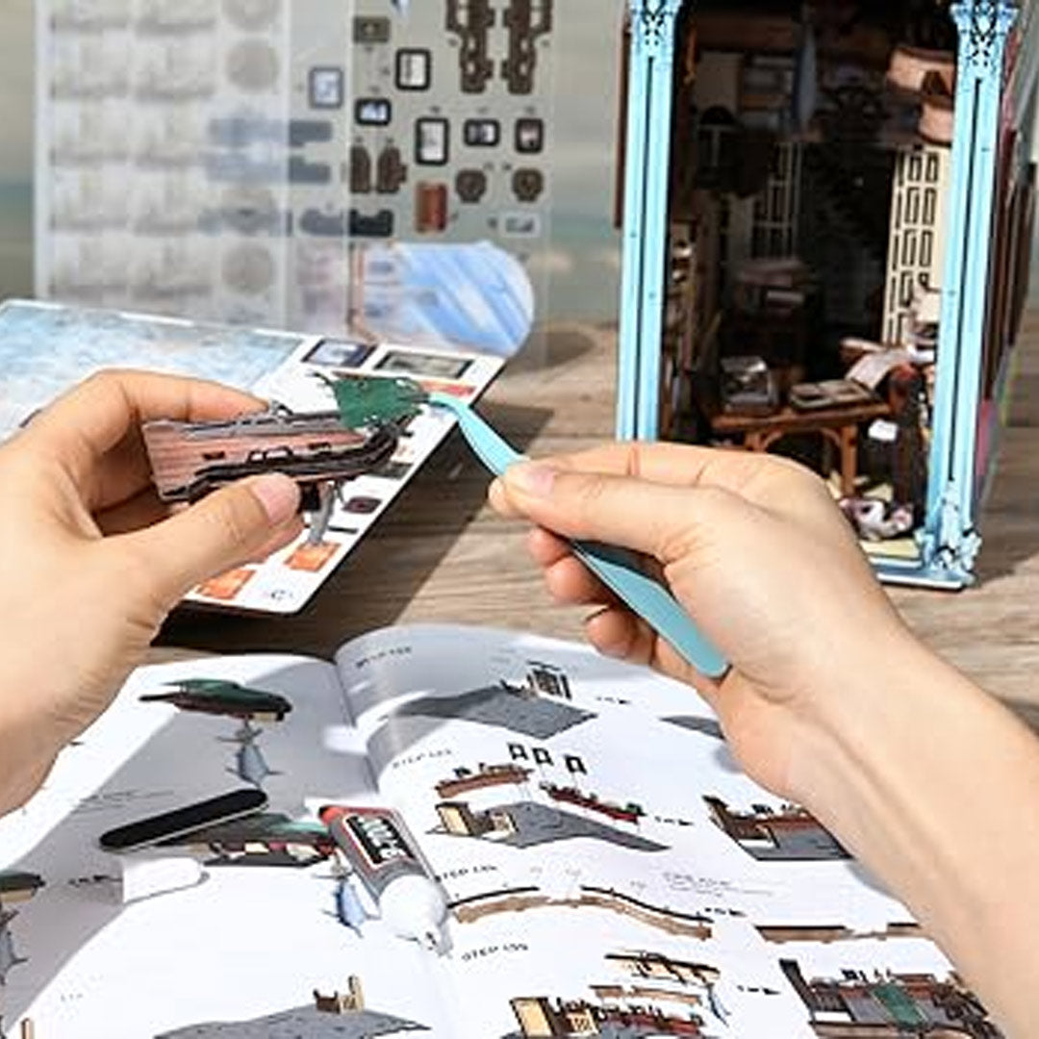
### How long is the blue tweezers at pixel 601,555 physically? Give it in centimetres.
10.1 cm.

### distance from the blue tweezers at pixel 601,555 to the glue tube at pixel 391,872? Give it in centimetres.
9.5 cm.

